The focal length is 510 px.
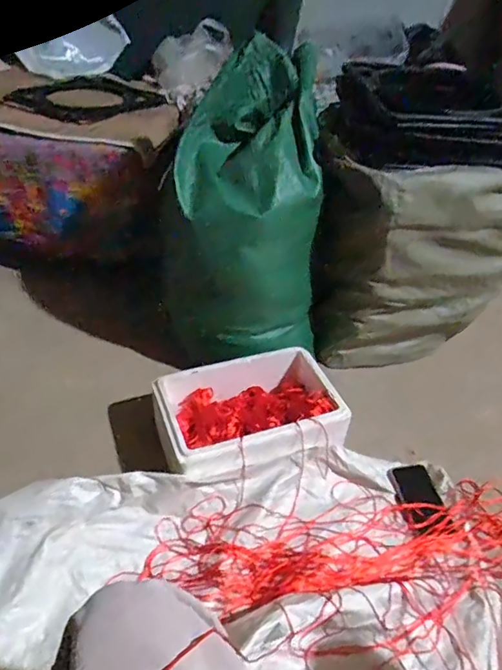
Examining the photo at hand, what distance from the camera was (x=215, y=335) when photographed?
4.217 feet

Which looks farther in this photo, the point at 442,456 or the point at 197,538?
the point at 442,456

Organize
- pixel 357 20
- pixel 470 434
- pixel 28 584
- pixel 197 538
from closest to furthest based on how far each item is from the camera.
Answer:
pixel 28 584 < pixel 197 538 < pixel 470 434 < pixel 357 20

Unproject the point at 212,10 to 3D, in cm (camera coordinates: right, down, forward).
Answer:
(-12.4, -104.8, 163.6)

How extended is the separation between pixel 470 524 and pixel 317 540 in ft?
0.954

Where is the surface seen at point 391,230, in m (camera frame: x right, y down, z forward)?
(0.269, -0.199, 0.965)

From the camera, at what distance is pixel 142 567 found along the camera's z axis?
857mm

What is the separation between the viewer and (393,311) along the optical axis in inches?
44.95

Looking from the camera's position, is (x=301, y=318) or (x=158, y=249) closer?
(x=301, y=318)

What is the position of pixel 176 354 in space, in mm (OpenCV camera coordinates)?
(-201, 51, 1366)

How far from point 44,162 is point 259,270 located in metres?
0.633

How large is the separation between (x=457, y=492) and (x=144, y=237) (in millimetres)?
936

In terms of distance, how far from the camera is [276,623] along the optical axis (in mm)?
697

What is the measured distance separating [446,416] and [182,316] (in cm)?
70.4

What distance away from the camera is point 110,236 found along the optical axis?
1338mm

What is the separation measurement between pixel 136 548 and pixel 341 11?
1663 millimetres

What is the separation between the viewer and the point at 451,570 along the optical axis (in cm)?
86.0

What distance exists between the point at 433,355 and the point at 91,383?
3.008ft

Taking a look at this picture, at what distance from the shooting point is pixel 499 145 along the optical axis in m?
0.933

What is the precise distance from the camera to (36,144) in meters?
1.265

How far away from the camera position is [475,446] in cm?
122.3

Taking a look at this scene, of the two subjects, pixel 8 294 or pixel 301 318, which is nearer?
pixel 301 318

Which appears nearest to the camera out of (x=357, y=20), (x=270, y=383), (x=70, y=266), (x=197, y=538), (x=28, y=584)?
(x=28, y=584)
